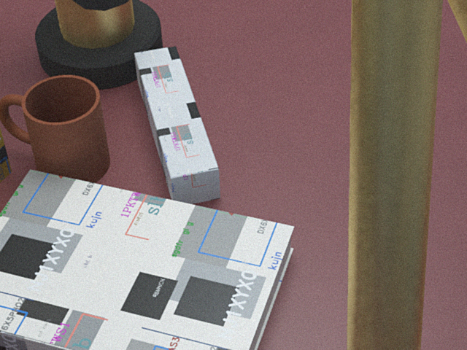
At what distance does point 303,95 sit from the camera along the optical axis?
935 mm

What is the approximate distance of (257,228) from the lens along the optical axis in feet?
2.524

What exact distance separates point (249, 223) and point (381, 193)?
12.18 inches

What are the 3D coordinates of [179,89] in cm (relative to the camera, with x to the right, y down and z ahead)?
(-5.1, -8.2, 88.7)

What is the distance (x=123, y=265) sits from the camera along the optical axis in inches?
29.31

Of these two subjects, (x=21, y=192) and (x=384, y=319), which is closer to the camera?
(x=384, y=319)

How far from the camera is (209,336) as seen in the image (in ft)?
2.274

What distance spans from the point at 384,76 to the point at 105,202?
1.325ft

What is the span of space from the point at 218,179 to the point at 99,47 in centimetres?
22.0

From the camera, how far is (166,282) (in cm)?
73.1

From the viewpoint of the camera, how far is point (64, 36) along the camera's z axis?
95.1cm

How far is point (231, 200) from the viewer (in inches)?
32.79

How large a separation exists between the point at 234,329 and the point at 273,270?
0.212ft

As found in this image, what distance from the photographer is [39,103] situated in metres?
0.845

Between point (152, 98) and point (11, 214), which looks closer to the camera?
point (11, 214)

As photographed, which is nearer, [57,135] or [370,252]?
[370,252]

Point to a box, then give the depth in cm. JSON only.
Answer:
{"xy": [177, 127], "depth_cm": 84.8}

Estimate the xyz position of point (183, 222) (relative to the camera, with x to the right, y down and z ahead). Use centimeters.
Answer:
(-4.2, 4.0, 77.6)
